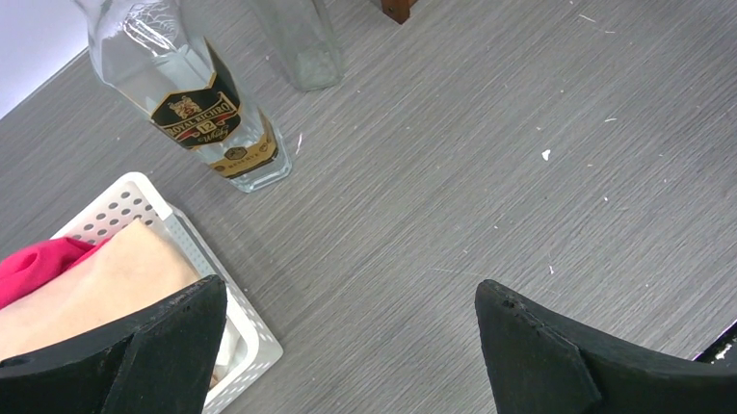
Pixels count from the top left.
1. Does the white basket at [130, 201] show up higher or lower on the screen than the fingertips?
higher
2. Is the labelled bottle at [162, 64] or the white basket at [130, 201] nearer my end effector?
the labelled bottle
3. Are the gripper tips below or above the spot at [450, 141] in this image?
below
